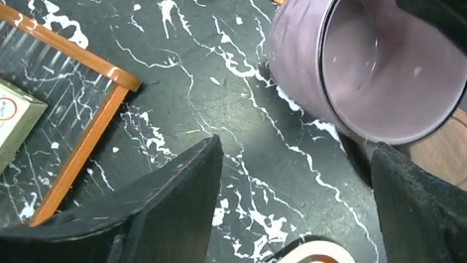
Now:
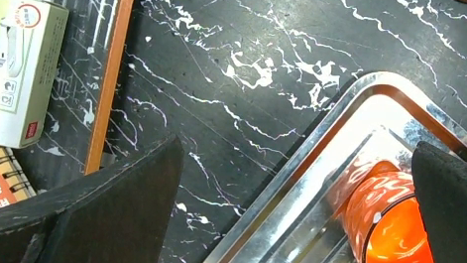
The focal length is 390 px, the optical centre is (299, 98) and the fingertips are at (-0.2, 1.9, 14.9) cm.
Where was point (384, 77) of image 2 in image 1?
[328, 248]
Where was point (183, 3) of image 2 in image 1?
[161, 125]
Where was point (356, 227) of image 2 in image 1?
out of view
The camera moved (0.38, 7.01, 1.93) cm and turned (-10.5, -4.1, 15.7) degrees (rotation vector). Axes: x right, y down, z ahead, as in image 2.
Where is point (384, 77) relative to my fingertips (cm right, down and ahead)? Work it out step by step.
Match in image 1: (328, 248)
Lens distortion: small
With the camera's turn undone = (328, 248) rotated by (10.5, 4.1, -15.7) degrees = (383, 156)
Disparity in y = 156 − 77 = 79 px
Pixels from centre = 156 − 98 = 58 px
Depth = (focal length × move down − pixels from centre × move ahead) / disparity = (390 × 7.01 − 58 × 1.93) / 79 = (2733.9 − 111.94) / 79 = 2621.96 / 79 = 33.2 cm
Right of the camera = (x − centre x) × depth / focal length = (384 − 299) × 33.2 / 390 = 7.2 cm
Down from the camera = (y − centre y) × depth / focal length = (77 − 98) × 33.2 / 390 = -1.8 cm
Offset = (right, down, depth) − fingertips = (7.2, -1.8, 33.2) − (-0.2, 1.9, 14.9) = (7.4, -3.7, 18.3) cm
Is that point where the fingertips would close? no
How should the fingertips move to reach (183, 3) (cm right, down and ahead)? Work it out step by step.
Match in image 1: (161, 125)
Lens distortion: small
With the camera's turn undone = (161, 125) rotated by (10.5, 4.1, -15.7) degrees = (194, 86)
Disparity in y = 86 − 3 = 83 px
Pixels from centre = 86 − 98 = -12 px
Depth = (focal length × move down − pixels from centre × move ahead) / disparity = (390 × 7.01 − (-12) × 1.93) / 83 = (2733.9 − (-23.16)) / 83 = 2757.06 / 83 = 33.2 cm
Right of the camera = (x − centre x) × depth / focal length = (183 − 299) × 33.2 / 390 = -9.9 cm
Down from the camera = (y − centre y) × depth / focal length = (3 − 98) × 33.2 / 390 = -8.1 cm
Offset = (right, down, depth) − fingertips = (-9.9, -8.1, 33.2) − (-0.2, 1.9, 14.9) = (-9.7, -10.0, 18.3) cm
Is that point where the fingertips would close? no
